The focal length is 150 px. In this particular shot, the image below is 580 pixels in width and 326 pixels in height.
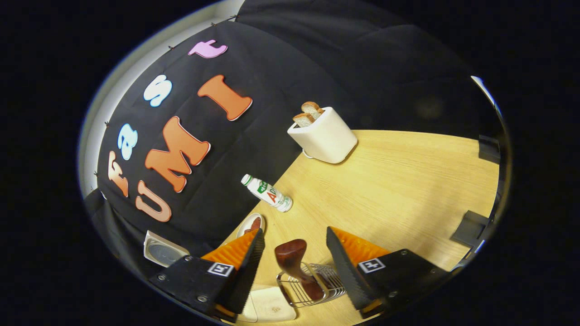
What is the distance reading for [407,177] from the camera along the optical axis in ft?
0.686

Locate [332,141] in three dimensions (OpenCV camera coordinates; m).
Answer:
(0.100, -0.068, 0.353)

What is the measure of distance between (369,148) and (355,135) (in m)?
0.104

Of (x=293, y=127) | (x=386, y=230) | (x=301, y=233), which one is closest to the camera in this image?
(x=386, y=230)

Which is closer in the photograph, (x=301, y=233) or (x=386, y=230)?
(x=386, y=230)

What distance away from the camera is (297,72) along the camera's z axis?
26.75 inches

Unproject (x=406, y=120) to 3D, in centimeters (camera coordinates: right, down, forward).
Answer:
(64.6, -29.5, 60.4)

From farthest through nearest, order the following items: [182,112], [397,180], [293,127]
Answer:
1. [182,112]
2. [293,127]
3. [397,180]

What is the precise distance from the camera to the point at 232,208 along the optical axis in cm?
76.1

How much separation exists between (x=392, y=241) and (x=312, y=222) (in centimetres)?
20.6

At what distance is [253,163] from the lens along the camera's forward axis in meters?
0.732

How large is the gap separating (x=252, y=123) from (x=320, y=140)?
45.8cm

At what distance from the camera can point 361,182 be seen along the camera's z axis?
0.982 feet

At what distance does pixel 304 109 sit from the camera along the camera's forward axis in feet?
1.268

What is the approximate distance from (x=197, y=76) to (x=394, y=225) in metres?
1.017

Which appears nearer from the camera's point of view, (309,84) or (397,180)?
(397,180)

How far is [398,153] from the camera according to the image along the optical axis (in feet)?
0.846

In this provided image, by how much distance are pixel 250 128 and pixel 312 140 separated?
0.435 meters

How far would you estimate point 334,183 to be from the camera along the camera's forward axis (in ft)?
1.217

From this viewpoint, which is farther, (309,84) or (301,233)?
(309,84)

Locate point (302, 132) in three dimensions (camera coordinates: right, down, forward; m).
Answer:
(0.024, -0.099, 0.371)

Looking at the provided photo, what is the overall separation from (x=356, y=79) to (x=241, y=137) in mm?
735

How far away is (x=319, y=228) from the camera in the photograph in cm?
30.0
